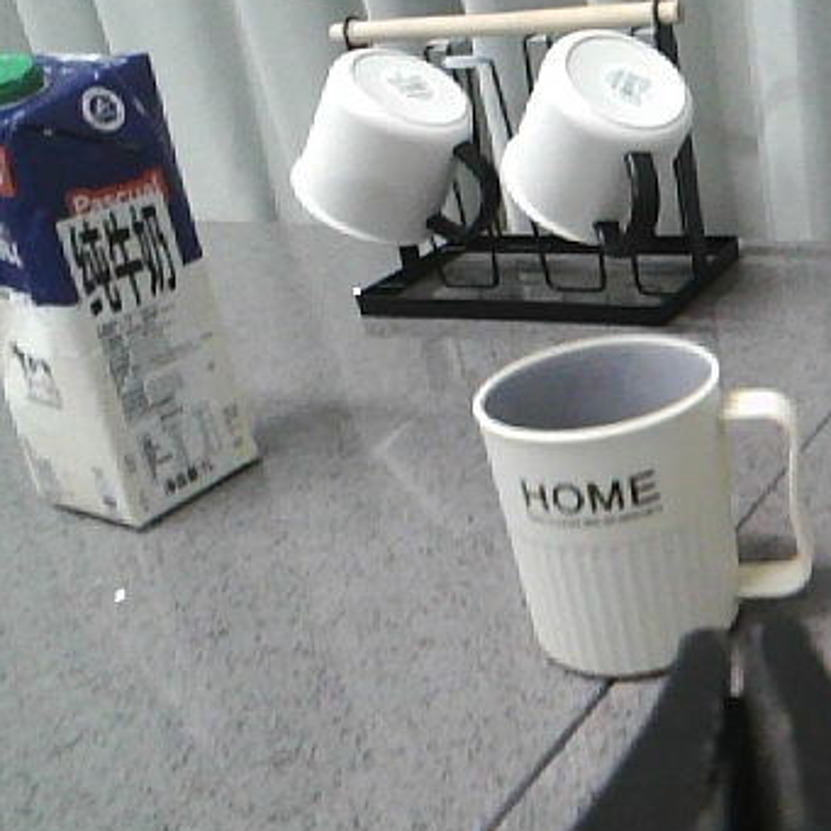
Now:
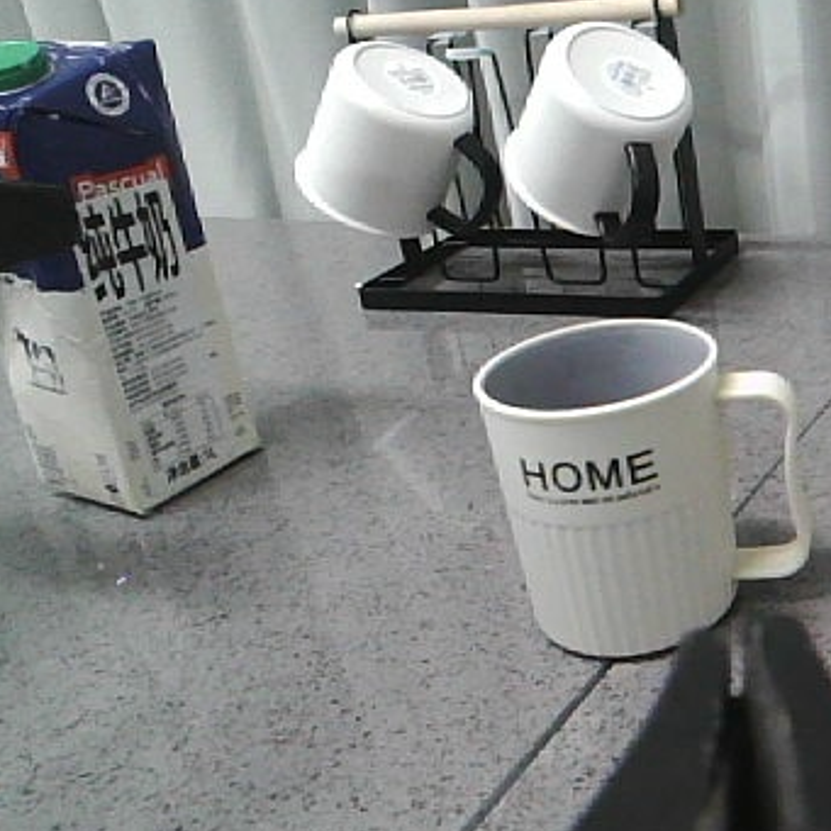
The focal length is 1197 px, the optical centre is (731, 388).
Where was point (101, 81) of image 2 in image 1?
[95, 96]
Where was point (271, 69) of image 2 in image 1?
[269, 74]
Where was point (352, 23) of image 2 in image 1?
[349, 29]
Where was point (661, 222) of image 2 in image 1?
[661, 229]
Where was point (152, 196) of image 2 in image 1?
[148, 210]
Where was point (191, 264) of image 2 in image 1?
[188, 277]
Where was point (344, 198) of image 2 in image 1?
[342, 206]
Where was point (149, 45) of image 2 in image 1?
[144, 58]
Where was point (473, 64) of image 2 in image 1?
[472, 72]
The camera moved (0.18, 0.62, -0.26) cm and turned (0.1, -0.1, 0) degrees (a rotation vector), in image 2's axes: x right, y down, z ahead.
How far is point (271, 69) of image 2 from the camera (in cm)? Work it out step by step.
In image 1: (269, 74)
Lens distortion: small
Without the rotation = (269, 74) rotated by (-0.1, 0.1, 0) degrees = (272, 76)
Parallax in y = 76 - 69 = 7 px, too small to triangulate
Depth ~ 96.9 cm
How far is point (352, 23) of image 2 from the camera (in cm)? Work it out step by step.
In image 1: (349, 29)
Lens distortion: small
Without the rotation = (349, 29) rotated by (-0.1, 0.1, 0) degrees = (351, 31)
Parallax in y = 31 - 23 = 8 px, too small to triangulate
Depth ~ 77.0 cm
